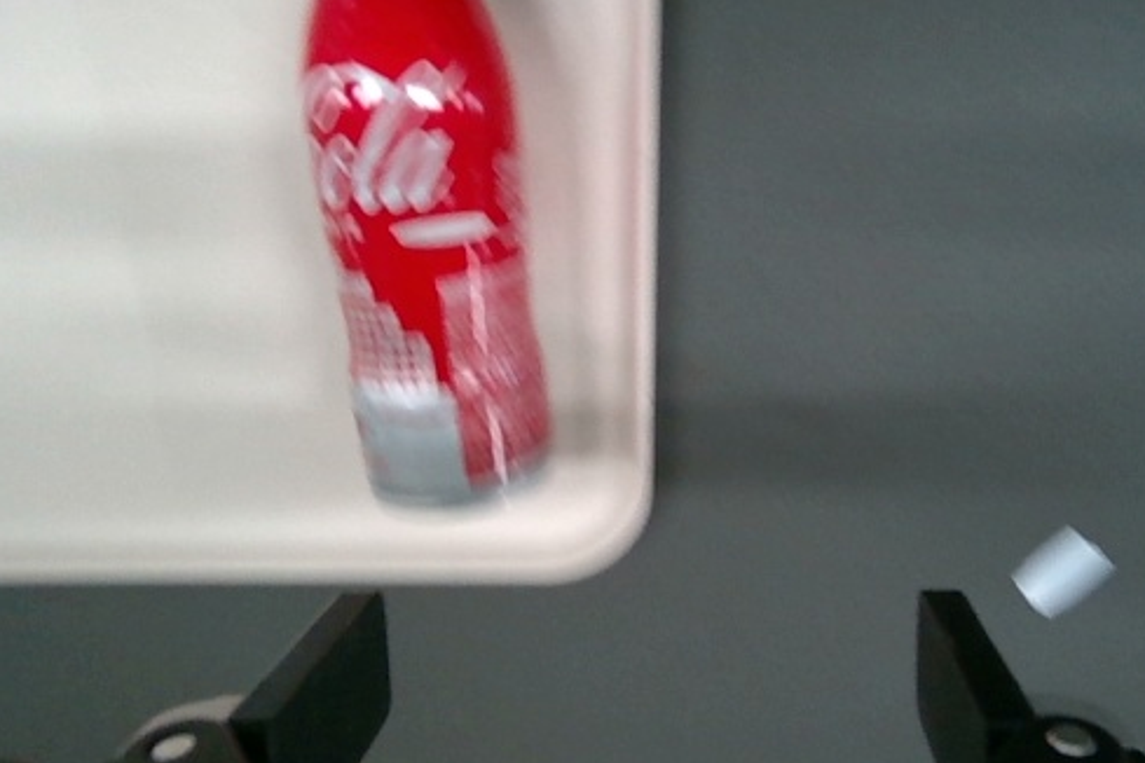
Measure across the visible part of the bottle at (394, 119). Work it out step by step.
Actual size ≈ 4.7 cm
Edge pixels: (308, 132), (510, 103)
Size in pixels = √((510 − 308)² + (132 − 103)²) = 204 px
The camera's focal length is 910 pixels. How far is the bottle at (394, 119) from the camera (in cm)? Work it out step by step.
Depth = focal length × actual size ÷ size in pixels = 910 × 4.7 ÷ 204 = 21.0 cm
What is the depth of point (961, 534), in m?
0.306
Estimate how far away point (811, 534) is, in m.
0.303
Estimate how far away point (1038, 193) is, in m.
0.275
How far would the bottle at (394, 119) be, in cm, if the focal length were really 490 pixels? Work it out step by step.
Depth = focal length × actual size ÷ size in pixels = 490 × 4.7 ÷ 204 = 11.3 cm
